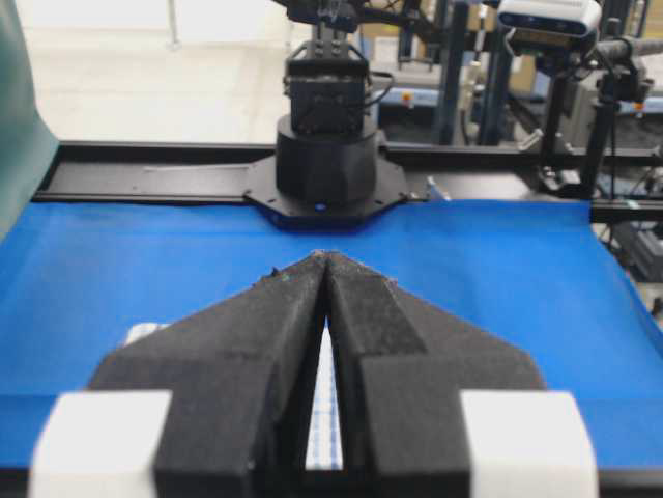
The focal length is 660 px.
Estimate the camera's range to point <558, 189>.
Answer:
Around 78.4 cm.
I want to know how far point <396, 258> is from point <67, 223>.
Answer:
Around 35.2 cm.
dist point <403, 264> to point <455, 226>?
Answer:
Around 10.0 cm.
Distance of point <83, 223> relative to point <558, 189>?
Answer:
Around 54.5 cm.
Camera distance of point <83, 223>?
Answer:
Around 70.9 cm.
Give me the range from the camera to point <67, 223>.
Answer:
Around 70.8 cm.
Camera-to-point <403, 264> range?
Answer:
Around 66.1 cm.
